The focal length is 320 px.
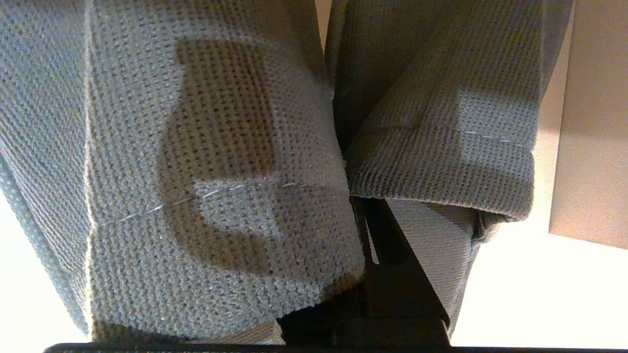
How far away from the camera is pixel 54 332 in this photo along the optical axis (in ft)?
0.739

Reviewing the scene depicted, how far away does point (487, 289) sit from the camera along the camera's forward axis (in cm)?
30.2

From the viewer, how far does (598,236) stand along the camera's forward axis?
207 millimetres

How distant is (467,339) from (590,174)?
179 millimetres

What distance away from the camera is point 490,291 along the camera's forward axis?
30.3cm

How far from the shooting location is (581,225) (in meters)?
0.216

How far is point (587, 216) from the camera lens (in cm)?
21.3

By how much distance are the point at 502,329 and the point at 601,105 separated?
216 millimetres

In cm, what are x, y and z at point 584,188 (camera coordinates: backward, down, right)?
(-21.5, 0.7, 18.2)

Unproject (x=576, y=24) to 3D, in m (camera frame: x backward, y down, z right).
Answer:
(-0.232, -0.112, 0.190)

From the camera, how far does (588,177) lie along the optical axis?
8.41 inches

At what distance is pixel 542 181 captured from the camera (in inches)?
9.12

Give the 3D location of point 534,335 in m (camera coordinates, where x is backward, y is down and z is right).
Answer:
(-0.309, 0.154, 0.212)

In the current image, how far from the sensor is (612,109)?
0.672ft

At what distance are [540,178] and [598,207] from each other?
0.121ft

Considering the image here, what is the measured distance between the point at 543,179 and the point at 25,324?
0.383 meters
